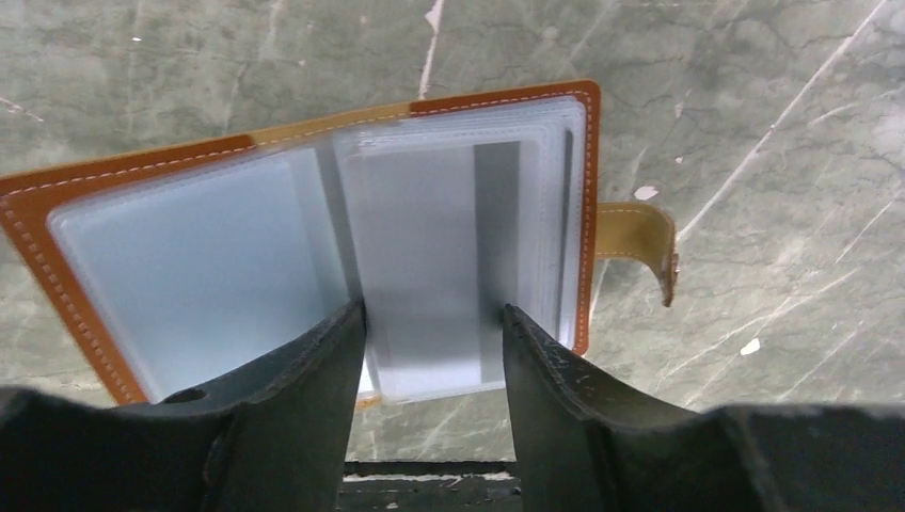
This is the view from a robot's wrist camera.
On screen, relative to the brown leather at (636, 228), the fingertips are lower.
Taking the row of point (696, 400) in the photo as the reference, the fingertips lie above it.
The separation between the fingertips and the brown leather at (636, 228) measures 7.4 cm.
